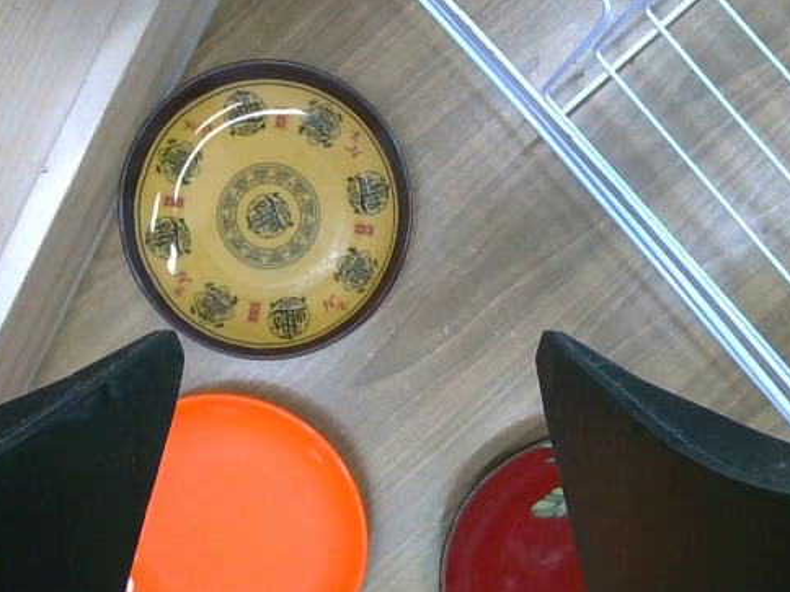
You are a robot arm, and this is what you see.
Turned upside down by a half turn, would the image show the yellow-patterned plate at (266,212) in its left half?
No.

Suppose the lens faces north horizontally: is the dish rack at (763,128) more to the east or west of the image centre?
East.

Which side of the image, left or right, is nearer to the yellow-patterned plate at (266,212)?
Left.

